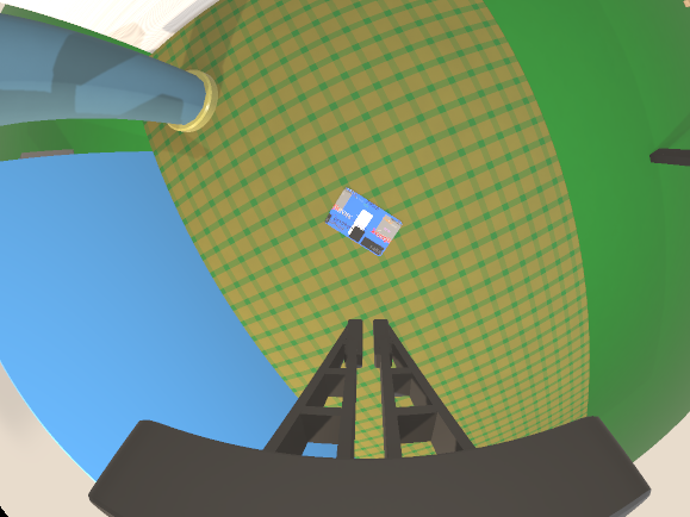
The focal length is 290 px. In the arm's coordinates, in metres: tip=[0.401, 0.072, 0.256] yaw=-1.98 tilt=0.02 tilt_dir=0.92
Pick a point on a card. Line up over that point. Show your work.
Card: at (362, 222)
Spot straight below the gripper: (371, 223)
Offset right in the image ≈ -0.012 m
Offset up in the image ≈ 0.002 m
Image right, in the arm's axes = (cos(yaw), sin(yaw)) = (cos(-1.98), sin(-1.98)) = (-0.398, -0.917)
Image up, in the arm's axes = (-sin(yaw), cos(yaw)) = (0.917, -0.398)
Move = offset right · image right + offset up · image up = -0.012 · (-0.398, -0.917) + 0.002 · (0.917, -0.398) = (0.007, 0.010) m
Target = tip + move = (0.401, 0.072) + (0.007, 0.010) = (0.408, 0.082) m
Distance to move = √(0.007² + 0.010²) = 0.012 m
Lined up already (within 0.02 m)? 0.012 < 0.02, so yes
